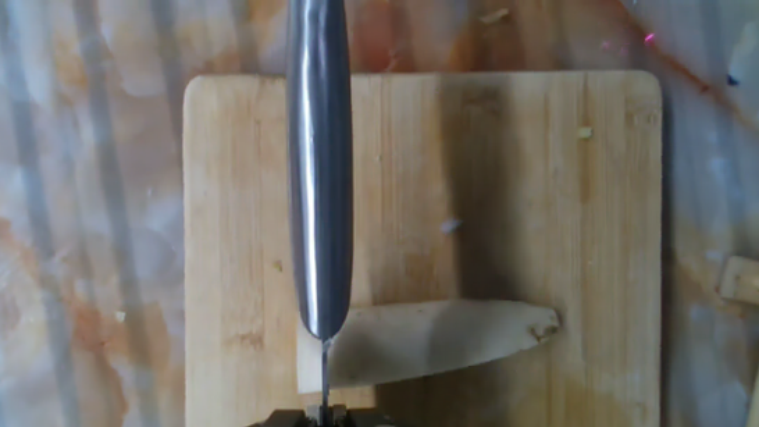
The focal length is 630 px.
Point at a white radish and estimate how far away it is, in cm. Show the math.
Location: (446, 341)
Endpoints: (437, 301), (446, 371)
Span in the image = √((446 - 437)² + (371 - 301)²) = 71 px
Actual span ≈ 3.4 cm
Distance from the camera = focal length · actual span / span in the image = 630 · 3.4 / 71 = 30.2 cm
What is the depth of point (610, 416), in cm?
31.1
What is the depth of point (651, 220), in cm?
31.1
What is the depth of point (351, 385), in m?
0.295
